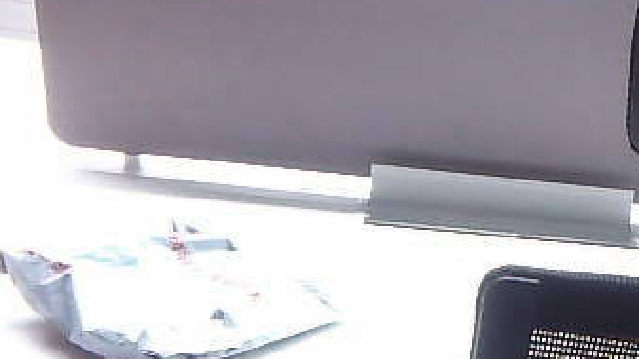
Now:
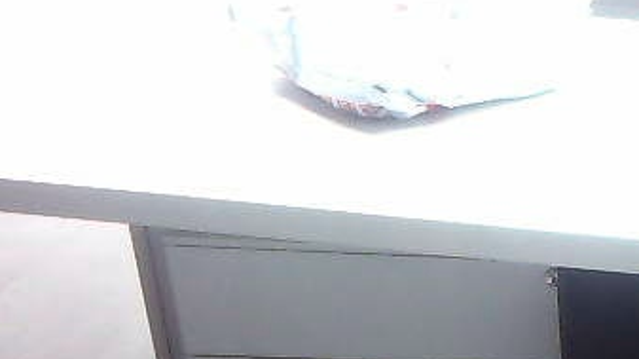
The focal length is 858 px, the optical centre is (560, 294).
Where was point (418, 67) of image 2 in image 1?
[193, 321]
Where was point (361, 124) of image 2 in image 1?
out of view
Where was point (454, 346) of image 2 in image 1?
out of view
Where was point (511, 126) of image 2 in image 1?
out of view
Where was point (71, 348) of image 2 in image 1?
out of view
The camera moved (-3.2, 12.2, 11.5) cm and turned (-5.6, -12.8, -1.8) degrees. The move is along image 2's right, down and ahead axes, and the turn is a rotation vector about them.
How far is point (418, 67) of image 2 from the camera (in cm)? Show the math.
Same point in image 1: (193, 321)
Lens distortion: small
Corrected for the turn = (193, 321) rotated by (5.6, 12.8, 1.8) degrees = (403, 230)
Disparity in y = 230 - 67 = 163 px
Pixels from centre = 230 - 294 = -64 px
Depth = (focal length * move down - pixels from centre * move ahead) / disparity = (858 * 12.2 - (-64) * 11.5) / 163 = (10467.6 - (-736)) / 163 = 11203.6 / 163 = 68.7 cm
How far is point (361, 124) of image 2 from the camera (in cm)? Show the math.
Same point in image 1: out of view, so can't triangulate
Estimated depth: about 66.7 cm
